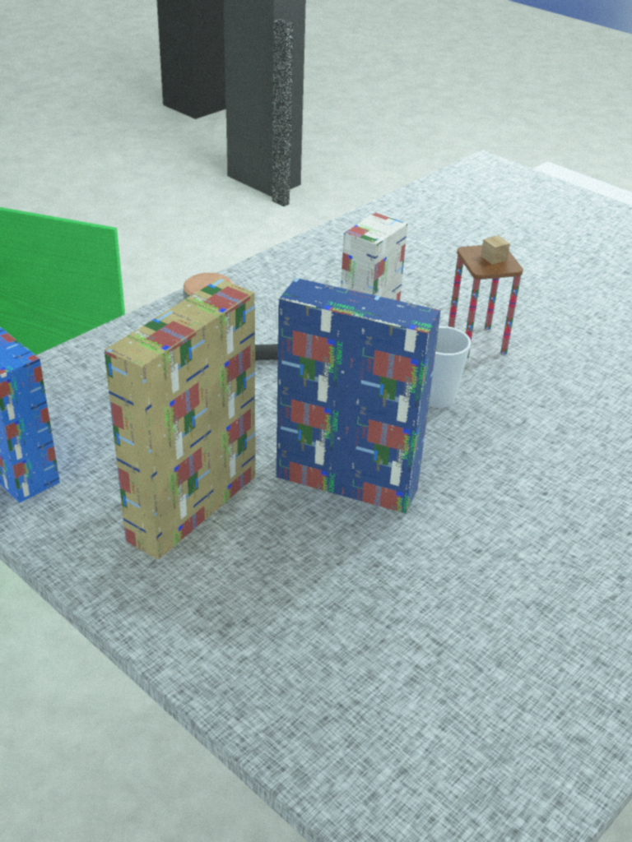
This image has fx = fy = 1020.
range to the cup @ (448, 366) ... 4.8 ft
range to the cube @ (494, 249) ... 5.0 ft
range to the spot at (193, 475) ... 4.1 ft
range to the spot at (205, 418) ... 4.0 ft
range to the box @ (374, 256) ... 5.2 ft
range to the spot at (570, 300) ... 5.8 ft
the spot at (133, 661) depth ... 3.7 ft
